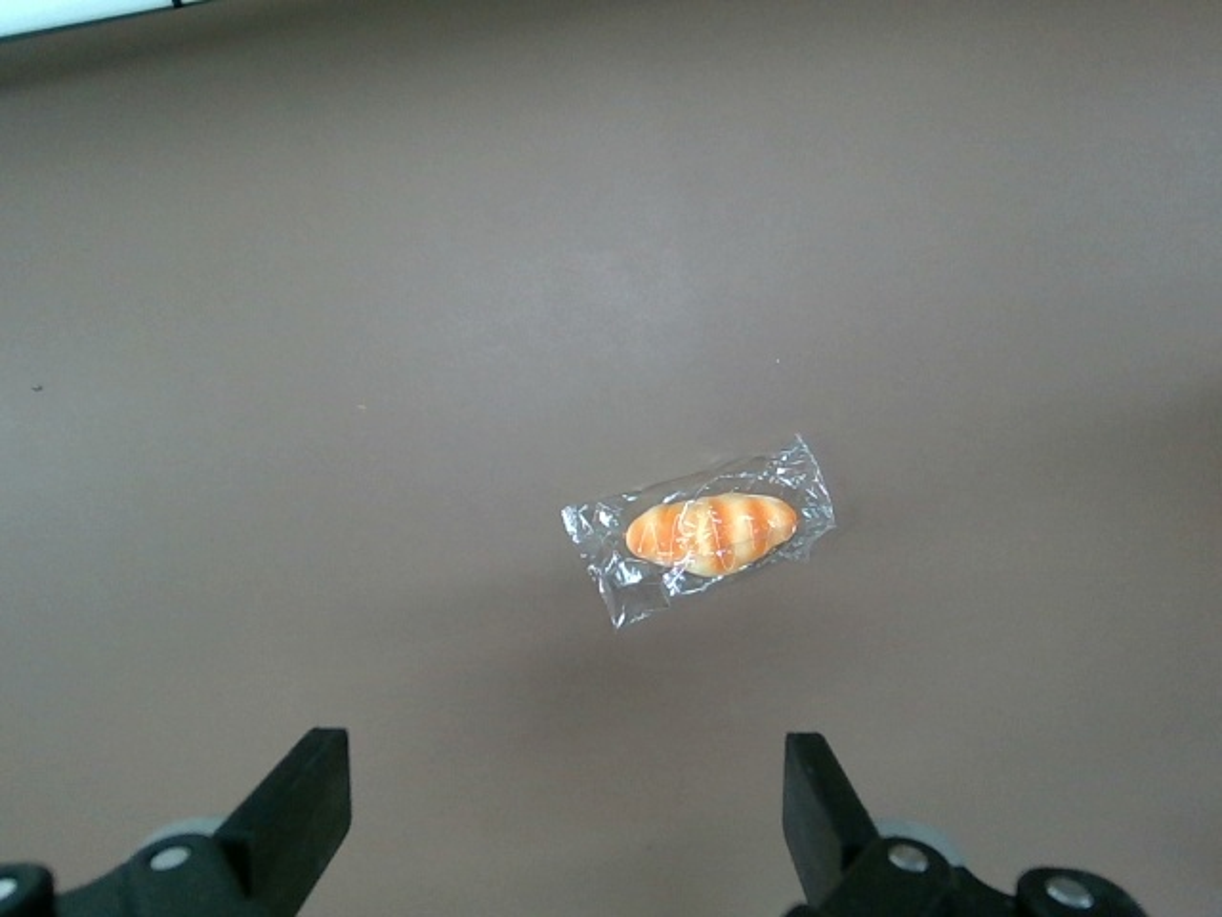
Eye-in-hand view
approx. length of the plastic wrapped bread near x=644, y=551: 20 centimetres
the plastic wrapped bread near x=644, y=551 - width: 9 centimetres
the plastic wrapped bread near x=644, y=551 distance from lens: 59 centimetres
